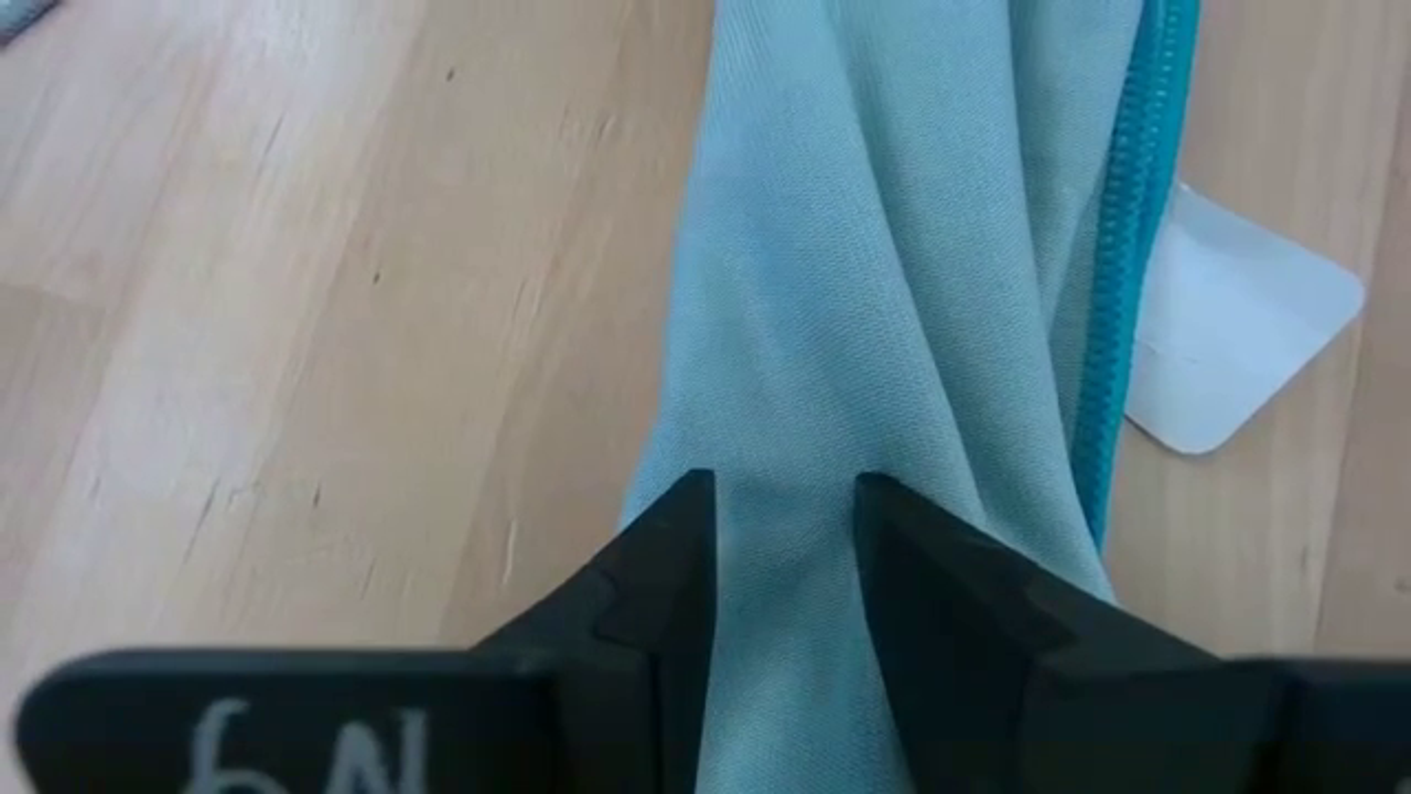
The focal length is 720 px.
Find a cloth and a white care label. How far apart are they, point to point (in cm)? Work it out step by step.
Cloth: pixel (889, 230), depth ≈ 12.2 cm
White care label: pixel (1251, 301), depth ≈ 12.1 cm
Difference across the image ≈ 6.3 cm
Depth difference = 12.2 − 12.1 = 0.1 cm
Straight-line distance = √(difference across the image² + depth difference²) = √(6.3² + 0.1²) = 6.3 cm
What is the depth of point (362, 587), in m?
0.141
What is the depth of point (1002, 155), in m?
0.121
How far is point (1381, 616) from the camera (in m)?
0.112
